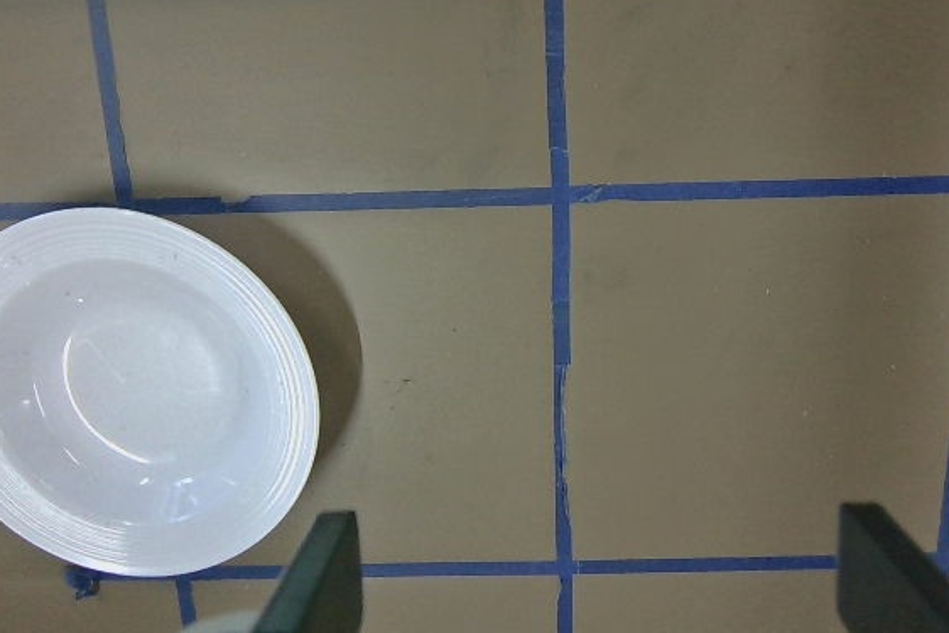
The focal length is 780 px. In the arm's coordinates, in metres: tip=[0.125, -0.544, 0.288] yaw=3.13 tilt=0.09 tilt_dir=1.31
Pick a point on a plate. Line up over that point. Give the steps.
Plate: pixel (154, 392)
Going straight down, the gripper lands at: (569, 251)
Gap right in the image ≈ -0.245 m
Gap up in the image ≈ -0.082 m
Image right, in the arm's axes = (cos(yaw), sin(yaw)) = (cos(3.13), sin(3.13)) = (-1.000, 0.012)
Image up, in the arm's axes = (-sin(yaw), cos(yaw)) = (-0.012, -1.000)
Move = gap right × image right + gap up × image up = -0.245 × (-1.000, 0.012) + (-0.082) × (-0.012, -1.000) = (0.246, 0.079) m
New position = tip + move = (0.125, -0.544) + (0.246, 0.079) = (0.371, -0.465) m
Distance to move = √(0.246² + 0.079²) = 0.258 m
Lined up before moving (within 0.02 m)? 0.258 ≥ 0.02, so no
